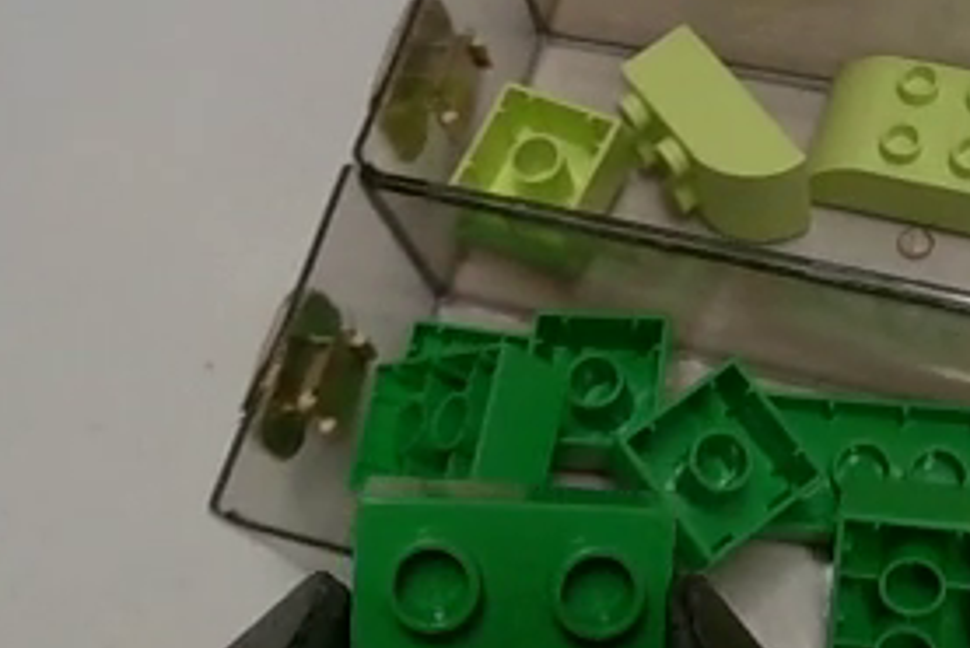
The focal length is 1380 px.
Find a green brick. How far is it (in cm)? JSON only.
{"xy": [912, 145], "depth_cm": 31.4}
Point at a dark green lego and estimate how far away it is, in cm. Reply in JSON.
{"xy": [509, 611], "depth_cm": 13.3}
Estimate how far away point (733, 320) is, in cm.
29.8
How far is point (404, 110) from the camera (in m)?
0.302
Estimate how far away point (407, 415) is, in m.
0.311
